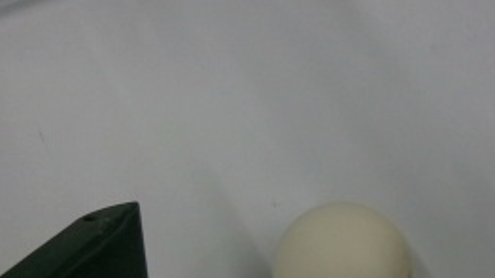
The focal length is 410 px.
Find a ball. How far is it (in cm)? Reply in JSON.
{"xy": [341, 271], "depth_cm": 10.5}
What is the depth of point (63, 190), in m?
0.14
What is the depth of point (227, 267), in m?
0.14
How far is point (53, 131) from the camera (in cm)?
15.3
